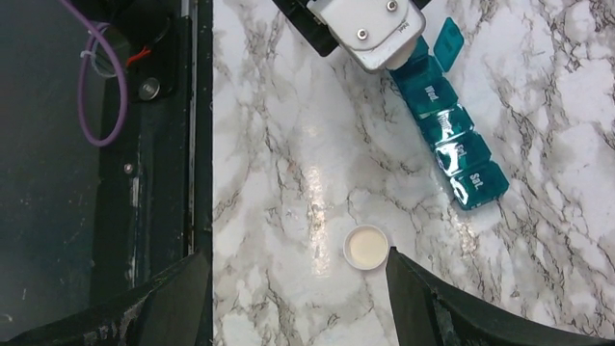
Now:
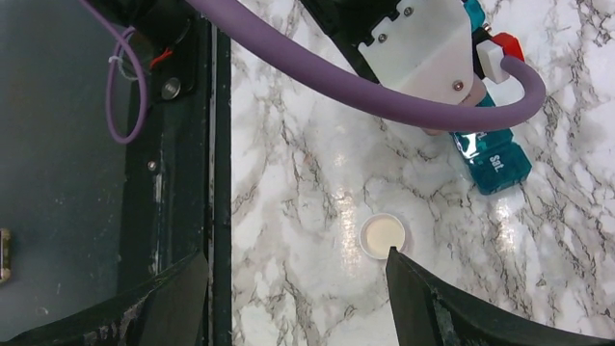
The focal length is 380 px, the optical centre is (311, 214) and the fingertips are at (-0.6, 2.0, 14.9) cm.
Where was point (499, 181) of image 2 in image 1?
[479, 197]
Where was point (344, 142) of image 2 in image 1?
[328, 152]
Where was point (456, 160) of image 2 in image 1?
[437, 175]
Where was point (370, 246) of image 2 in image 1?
[354, 256]
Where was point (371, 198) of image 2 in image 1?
[355, 208]
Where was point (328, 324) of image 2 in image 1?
[311, 332]
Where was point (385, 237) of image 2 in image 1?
[369, 248]
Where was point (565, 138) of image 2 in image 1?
[538, 157]
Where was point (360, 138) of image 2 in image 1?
[344, 148]
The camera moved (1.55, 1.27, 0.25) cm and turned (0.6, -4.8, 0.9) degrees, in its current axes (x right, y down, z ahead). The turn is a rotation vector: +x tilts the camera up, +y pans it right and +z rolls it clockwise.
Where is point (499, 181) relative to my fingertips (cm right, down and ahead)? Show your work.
Same point in image 1: (479, 197)
Lens distortion: small
With the camera's turn undone = (479, 197) rotated by (-0.6, 4.8, -0.9) degrees = (518, 197)
Parallax in x = 518 - 499 = 19 px
Pixels from centre = 518 - 311 = 207 px
Depth = (focal length × move right - pixels from centre × move ahead) / parallax = (380 × 1.55 - 207 × 0.25) / 19 = (589 - 51.75) / 19 = 537.25 / 19 = 28.3 cm
Right of the camera ≈ 14.2 cm
Down from the camera ≈ -2.4 cm
From the fingertips = (right, down, depth) - fingertips = (14.2, -2.4, 28.3) - (-0.6, 2.0, 14.9) = (14.8, -4.4, 13.4) cm
Between the fingers? no
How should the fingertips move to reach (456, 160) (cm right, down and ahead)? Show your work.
Same point in image 1: (437, 175)
Lens distortion: small
With the camera's turn undone = (437, 175) rotated by (-0.6, 4.8, -0.9) degrees = (473, 176)
Parallax in x = 473 - 456 = 17 px
Pixels from centre = 473 - 311 = 162 px
Depth = (focal length × move right - pixels from centre × move ahead) / parallax = (380 × 1.55 - 162 × 0.25) / 17 = (589 - 40.5) / 17 = 548.5 / 17 = 32.3 cm
Right of the camera = (x - centre x) × depth / focal length = (456 - 311) × 32.3 / 380 = 12.3 cm
Down from the camera = (y - centre y) × depth / focal length = (160 - 214) × 32.3 / 380 = -4.6 cm
From the fingertips = (right, down, depth) - fingertips = (12.3, -4.6, 32.3) - (-0.6, 2.0, 14.9) = (12.9, -6.6, 17.4) cm
Between the fingers? no
